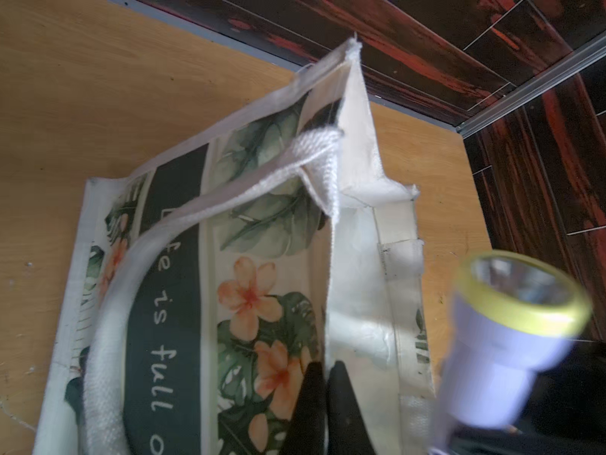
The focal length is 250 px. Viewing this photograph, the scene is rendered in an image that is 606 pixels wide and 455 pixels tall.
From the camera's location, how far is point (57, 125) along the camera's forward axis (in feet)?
0.93

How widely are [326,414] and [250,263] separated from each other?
7.6 centimetres

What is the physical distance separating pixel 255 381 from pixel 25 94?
356 mm

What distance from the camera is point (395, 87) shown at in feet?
1.90

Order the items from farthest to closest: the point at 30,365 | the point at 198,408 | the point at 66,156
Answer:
1. the point at 66,156
2. the point at 30,365
3. the point at 198,408

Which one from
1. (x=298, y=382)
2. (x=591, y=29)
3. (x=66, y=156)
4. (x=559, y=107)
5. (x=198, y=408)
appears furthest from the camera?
(x=559, y=107)

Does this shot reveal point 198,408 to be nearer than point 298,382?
No

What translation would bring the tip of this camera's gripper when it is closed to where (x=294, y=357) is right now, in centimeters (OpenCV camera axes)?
(-1.0, 0.2, 1.7)

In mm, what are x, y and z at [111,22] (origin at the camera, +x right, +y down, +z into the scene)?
(-238, -241, 338)

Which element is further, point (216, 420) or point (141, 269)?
point (141, 269)

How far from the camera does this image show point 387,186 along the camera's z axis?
0.19m

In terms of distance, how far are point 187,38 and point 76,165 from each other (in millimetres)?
234

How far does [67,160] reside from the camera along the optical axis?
27.8 centimetres

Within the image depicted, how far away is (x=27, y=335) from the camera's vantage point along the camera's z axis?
231 millimetres

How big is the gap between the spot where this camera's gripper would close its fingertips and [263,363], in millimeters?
37

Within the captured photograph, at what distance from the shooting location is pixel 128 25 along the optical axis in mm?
347

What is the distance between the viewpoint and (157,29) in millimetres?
366

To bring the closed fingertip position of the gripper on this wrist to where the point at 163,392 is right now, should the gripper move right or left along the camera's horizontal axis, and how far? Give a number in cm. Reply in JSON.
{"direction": "left", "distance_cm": 8.3}

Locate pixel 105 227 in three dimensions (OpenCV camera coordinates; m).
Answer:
(-0.197, 0.000, 0.270)

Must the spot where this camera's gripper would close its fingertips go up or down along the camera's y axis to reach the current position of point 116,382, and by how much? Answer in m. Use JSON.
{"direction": "down", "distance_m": 0.041}

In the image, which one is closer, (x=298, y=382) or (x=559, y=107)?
(x=298, y=382)

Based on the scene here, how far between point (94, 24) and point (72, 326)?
32.7cm

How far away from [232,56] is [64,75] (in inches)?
8.54

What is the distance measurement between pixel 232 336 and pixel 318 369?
0.201 ft

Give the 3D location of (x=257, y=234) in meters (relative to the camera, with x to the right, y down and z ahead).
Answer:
(-0.023, 0.004, 0.134)

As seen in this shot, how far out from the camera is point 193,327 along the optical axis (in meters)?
0.14

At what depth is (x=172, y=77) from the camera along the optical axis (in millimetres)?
359
